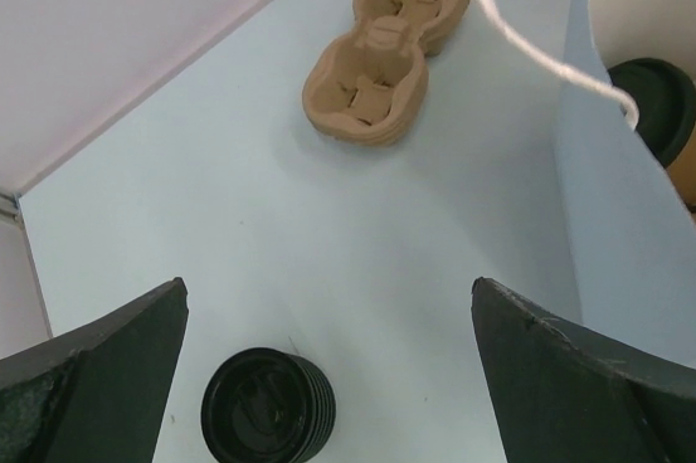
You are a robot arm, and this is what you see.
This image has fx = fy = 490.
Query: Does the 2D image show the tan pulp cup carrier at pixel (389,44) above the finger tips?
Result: Yes
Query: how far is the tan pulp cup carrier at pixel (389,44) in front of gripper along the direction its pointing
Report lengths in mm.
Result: 331 millimeters
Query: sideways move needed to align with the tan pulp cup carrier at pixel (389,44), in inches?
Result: Right by 2.1 inches
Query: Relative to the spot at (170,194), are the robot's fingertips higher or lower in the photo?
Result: Lower
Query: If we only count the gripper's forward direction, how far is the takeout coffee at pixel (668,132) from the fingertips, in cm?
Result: 14.5 centimeters
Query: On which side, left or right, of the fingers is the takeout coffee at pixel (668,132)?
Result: Right
